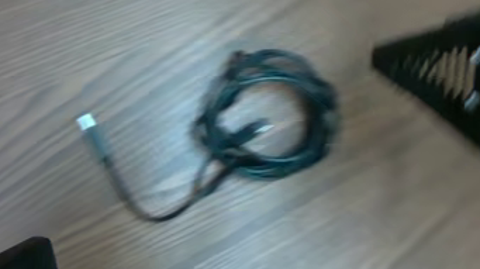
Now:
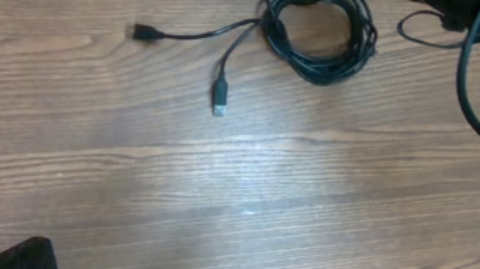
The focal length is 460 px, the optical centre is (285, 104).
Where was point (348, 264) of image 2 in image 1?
out of view
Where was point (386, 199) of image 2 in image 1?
[275, 222]
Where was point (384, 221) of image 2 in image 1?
[282, 248]
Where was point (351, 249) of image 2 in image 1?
out of view
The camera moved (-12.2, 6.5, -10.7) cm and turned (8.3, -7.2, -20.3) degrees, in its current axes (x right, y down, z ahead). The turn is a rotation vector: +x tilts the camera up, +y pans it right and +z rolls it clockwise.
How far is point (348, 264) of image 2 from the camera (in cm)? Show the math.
Same point in image 1: out of view, so can't triangulate
Estimated depth ≈ 50.4 cm
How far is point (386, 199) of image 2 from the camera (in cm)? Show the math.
Same point in image 1: (275, 222)
Lens distortion: small
Without the rotation = (275, 222) rotated by (-8.3, 7.2, 20.3) degrees = (278, 294)
Disparity in x = 278 - 386 = -108 px
Pixels from centre = 278 - 285 = -7 px
Depth = (focal length * move right - pixels from centre * move ahead) / disparity = (460 * (-12.2) - (-7) * (-10.7)) / (-108) = (-5612 - 74.9) / (-108) = -5686.9 / (-108) = 52.7 cm
